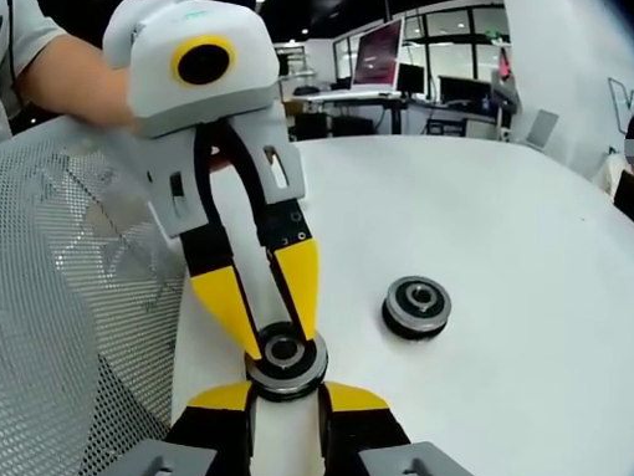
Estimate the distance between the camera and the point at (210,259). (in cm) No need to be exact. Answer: 11
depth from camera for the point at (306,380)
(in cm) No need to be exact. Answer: 11
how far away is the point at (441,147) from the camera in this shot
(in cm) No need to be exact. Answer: 55
